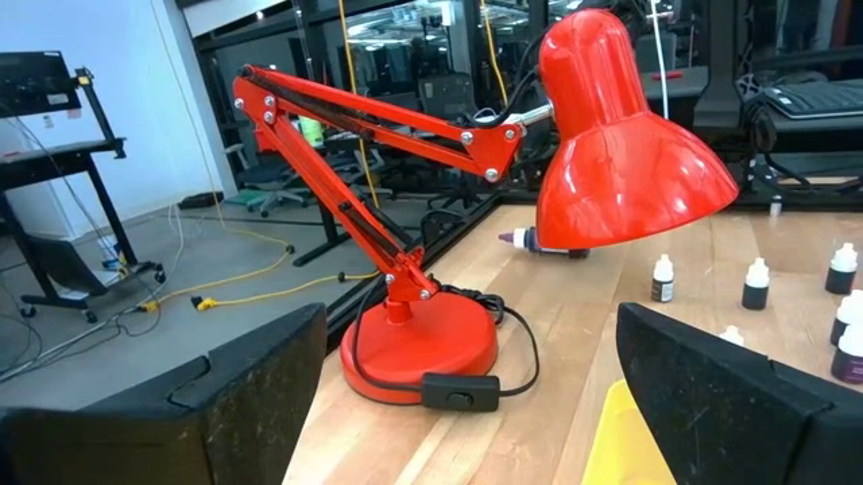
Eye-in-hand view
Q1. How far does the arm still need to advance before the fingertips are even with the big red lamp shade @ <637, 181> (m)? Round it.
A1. 0.14 meters

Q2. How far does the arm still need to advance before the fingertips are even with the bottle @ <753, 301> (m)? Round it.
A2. 0.27 meters

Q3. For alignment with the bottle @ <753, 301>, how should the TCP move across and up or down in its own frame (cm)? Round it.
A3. 29 centimeters right, then 13 centimeters down

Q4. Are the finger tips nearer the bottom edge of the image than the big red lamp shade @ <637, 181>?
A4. Yes

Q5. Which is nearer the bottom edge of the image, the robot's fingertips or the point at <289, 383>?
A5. The point at <289, 383>

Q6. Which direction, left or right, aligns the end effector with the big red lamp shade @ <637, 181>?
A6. Right

